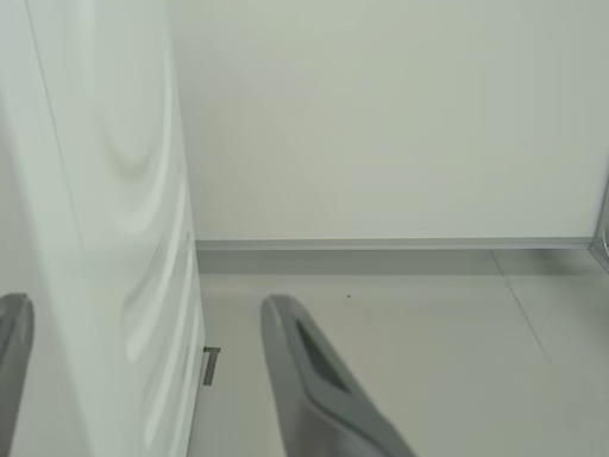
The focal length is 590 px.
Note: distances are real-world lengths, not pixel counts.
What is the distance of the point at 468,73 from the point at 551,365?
0.417 meters

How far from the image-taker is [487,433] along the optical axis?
2.585 ft

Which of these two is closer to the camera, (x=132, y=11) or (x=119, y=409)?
(x=119, y=409)

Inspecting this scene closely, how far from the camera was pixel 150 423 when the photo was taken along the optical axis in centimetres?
51.2

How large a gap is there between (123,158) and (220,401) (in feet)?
1.527

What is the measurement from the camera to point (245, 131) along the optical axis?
94.8cm

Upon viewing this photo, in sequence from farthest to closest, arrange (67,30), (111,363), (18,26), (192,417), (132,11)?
(192,417), (132,11), (111,363), (67,30), (18,26)

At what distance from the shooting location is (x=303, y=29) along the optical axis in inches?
35.07

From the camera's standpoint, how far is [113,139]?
427 millimetres

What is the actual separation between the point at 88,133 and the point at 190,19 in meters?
0.556

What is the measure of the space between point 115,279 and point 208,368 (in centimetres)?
48.8

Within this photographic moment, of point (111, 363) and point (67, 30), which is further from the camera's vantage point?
point (111, 363)

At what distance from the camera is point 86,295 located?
0.348 metres

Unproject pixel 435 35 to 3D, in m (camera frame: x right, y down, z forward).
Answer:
(0.162, -0.258, 0.908)

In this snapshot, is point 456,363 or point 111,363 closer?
point 111,363

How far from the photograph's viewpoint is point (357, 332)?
0.966m

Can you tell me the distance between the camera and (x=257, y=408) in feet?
2.635

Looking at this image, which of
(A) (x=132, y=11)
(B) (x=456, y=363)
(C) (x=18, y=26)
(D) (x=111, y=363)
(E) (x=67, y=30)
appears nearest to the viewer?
(C) (x=18, y=26)

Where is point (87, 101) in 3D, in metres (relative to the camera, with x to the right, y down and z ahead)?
(-0.139, -0.085, 0.370)

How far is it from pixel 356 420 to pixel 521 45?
91.8 cm

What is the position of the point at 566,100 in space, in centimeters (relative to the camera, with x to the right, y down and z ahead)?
(34.1, -17.1, 96.2)

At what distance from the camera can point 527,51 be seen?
36.55 inches

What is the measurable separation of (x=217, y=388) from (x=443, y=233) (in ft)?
1.470
